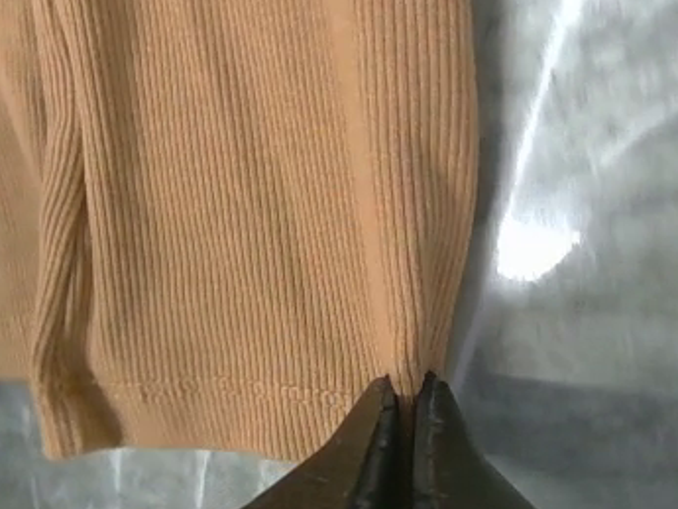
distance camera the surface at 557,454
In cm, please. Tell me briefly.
The surface at 557,454 sits 13.8 cm from the camera.
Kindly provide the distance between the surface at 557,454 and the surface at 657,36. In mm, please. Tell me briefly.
As the crow flies, the surface at 557,454 to the surface at 657,36 is 75 mm.
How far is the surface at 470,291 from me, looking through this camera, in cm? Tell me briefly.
The depth of the surface at 470,291 is 14.0 cm.
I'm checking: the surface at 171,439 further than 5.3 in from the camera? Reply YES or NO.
YES.
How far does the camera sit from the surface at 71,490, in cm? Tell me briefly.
The distance between the lens and the surface at 71,490 is 23.1 cm.
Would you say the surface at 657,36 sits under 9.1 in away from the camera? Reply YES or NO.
YES.
